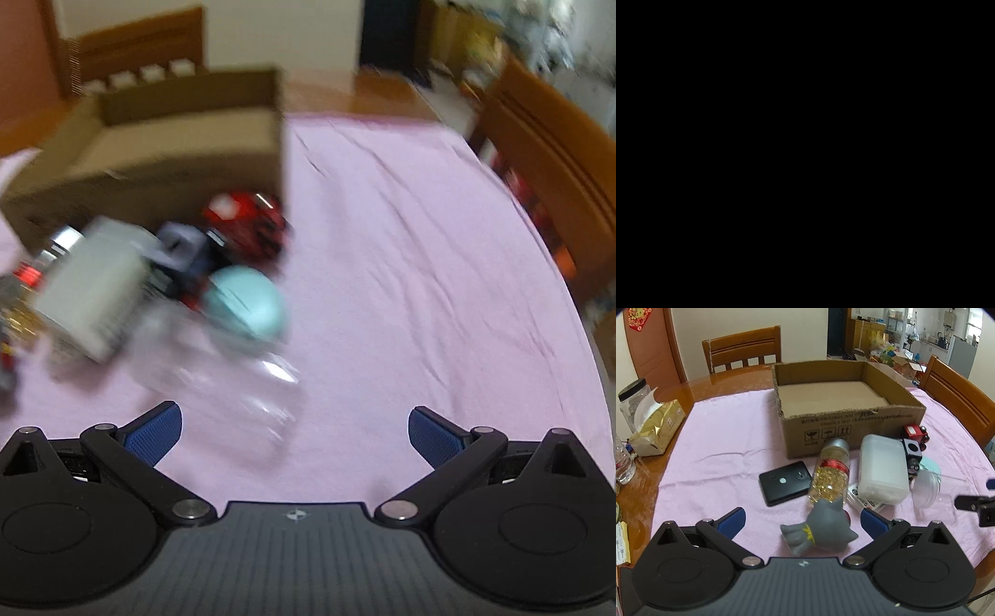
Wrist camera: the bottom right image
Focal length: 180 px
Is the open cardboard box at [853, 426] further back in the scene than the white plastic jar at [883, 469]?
yes
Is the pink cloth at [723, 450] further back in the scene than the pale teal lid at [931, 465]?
yes
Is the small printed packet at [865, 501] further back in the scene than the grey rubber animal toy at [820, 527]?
yes
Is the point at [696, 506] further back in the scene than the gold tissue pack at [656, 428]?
no
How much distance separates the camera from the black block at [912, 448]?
Estimated at 22.4 cm.
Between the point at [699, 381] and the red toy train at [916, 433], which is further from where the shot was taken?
The point at [699, 381] is deeper.
